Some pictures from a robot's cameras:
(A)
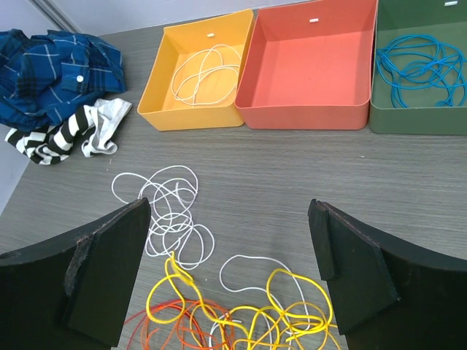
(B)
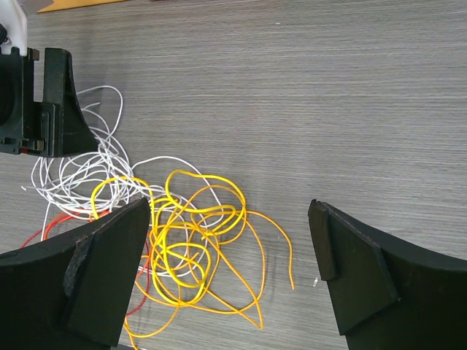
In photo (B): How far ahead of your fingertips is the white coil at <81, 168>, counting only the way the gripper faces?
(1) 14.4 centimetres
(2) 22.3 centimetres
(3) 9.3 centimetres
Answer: 1
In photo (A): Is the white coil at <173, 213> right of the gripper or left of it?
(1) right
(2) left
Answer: 2
